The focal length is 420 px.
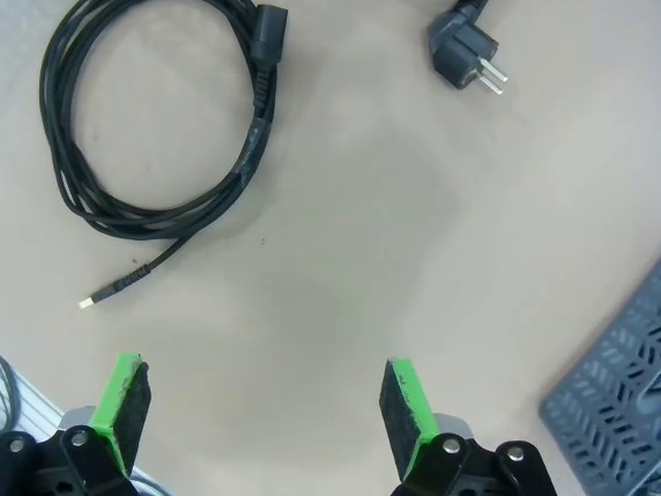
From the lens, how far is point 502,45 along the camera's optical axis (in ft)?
0.74

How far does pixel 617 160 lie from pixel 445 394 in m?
0.21

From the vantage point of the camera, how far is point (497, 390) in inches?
11.20

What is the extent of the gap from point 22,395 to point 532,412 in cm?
61.2

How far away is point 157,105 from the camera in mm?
228

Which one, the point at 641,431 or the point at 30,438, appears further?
the point at 641,431

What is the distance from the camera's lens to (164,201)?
242 mm

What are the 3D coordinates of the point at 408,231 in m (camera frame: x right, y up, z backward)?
(0.048, 0.010, -0.253)

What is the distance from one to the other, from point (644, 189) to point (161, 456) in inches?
16.97

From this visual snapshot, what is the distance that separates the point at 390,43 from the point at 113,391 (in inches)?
8.79

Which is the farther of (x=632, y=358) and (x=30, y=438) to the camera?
(x=632, y=358)

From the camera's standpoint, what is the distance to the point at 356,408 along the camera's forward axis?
0.28 m

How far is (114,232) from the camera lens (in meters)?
0.23

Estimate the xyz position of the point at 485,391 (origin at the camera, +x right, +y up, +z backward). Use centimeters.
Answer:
(11.6, -10.5, -28.4)

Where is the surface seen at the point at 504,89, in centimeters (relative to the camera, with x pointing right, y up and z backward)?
(10.8, 9.8, -23.3)

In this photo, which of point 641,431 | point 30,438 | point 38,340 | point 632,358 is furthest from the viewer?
point 38,340

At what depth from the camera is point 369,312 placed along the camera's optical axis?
0.868ft

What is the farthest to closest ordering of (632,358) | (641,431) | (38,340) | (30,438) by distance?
(38,340) → (632,358) → (641,431) → (30,438)

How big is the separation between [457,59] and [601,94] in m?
0.12

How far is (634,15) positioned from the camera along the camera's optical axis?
8.58 inches

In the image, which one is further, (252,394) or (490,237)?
(252,394)

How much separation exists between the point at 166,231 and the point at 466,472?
0.20 m

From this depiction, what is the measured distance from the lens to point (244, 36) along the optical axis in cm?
21.3
